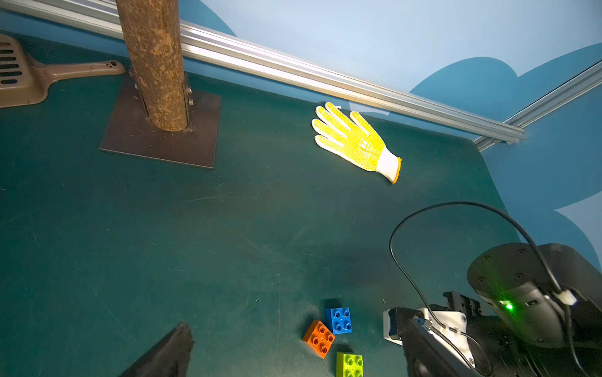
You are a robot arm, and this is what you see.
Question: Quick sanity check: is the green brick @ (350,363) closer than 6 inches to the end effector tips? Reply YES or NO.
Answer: NO

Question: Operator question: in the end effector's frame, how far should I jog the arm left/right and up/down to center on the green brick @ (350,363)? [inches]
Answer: 2.8 to the right, then 9.0 down

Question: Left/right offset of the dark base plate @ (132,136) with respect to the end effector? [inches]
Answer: 9.4 to the left

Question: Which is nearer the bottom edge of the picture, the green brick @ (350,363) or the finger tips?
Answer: the green brick @ (350,363)

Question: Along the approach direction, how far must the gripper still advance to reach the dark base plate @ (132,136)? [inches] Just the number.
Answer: 9.7

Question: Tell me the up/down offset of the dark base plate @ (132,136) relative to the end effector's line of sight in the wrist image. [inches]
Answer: 1.0 up

